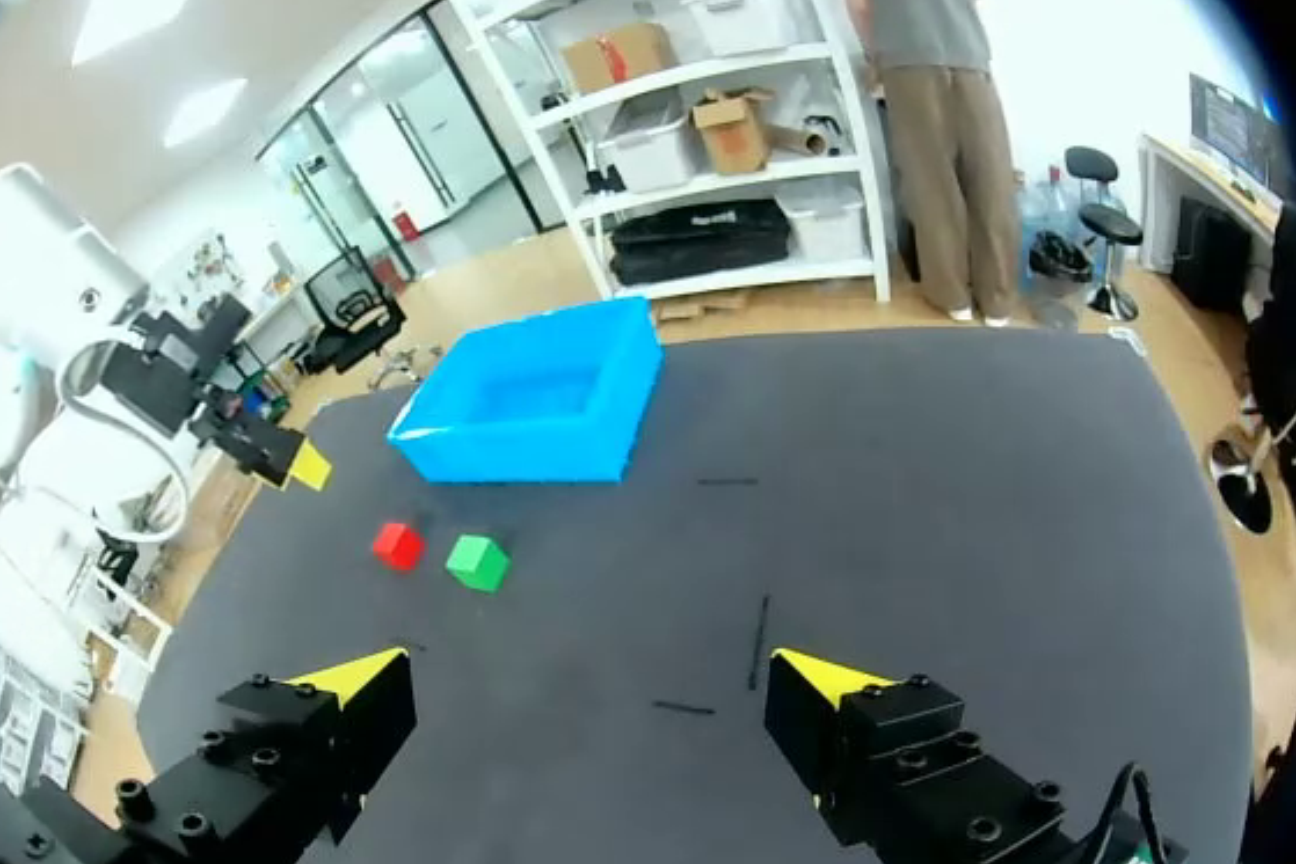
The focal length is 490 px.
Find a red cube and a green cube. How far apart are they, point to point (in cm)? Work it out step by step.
Red cube: pixel (397, 545), depth ≈ 40.3 cm
Green cube: pixel (481, 564), depth ≈ 34.9 cm
Offset in the image plane ≈ 9.2 cm
Depth offset = 40.3 − 34.9 = 5.4 cm
Distance = √(offset in the image plane² + depth offset²) = √(9.2² + 5.4²) = 10.7 cm
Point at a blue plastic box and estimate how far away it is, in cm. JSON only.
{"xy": [536, 399], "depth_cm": 50.7}
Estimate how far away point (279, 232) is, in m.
3.477
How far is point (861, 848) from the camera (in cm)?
16.3
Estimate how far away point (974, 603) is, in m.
0.215
